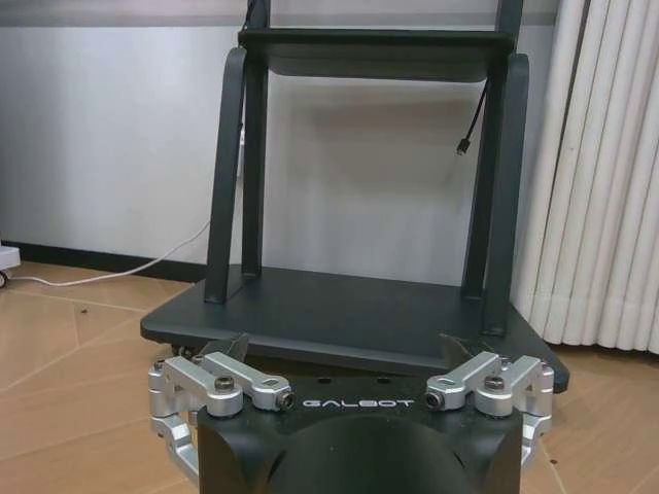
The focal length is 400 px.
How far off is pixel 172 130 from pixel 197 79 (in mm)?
151

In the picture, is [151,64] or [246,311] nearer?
[246,311]

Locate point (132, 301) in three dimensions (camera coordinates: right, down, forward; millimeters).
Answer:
(-483, 126, 1007)

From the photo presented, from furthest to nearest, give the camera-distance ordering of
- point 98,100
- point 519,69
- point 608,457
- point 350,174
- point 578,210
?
1. point 98,100
2. point 350,174
3. point 578,210
4. point 519,69
5. point 608,457

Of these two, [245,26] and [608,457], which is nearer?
[608,457]

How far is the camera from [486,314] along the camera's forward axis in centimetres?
70.9

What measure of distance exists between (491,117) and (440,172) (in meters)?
0.192

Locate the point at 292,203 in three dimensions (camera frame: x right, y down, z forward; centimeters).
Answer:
(-8.4, -12.6, 106.7)

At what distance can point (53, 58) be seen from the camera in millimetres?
1121

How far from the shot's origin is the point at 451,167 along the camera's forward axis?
0.969m

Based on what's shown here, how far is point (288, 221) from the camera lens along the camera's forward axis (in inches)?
42.42

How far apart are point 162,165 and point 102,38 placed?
1.216ft

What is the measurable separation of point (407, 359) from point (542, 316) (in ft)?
1.324

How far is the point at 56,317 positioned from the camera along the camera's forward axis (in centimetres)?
88.1

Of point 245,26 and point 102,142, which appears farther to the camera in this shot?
point 102,142

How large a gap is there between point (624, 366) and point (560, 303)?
176 mm

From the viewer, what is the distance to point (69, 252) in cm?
123.7

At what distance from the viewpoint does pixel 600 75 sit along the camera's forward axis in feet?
2.478

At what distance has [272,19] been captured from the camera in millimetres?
983

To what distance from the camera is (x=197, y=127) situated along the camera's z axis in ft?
3.537

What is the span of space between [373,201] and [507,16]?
47.5 centimetres

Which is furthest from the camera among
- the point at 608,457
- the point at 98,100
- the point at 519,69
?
the point at 98,100

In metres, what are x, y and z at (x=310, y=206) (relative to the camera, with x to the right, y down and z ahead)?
(-0.038, -0.117, 1.059)
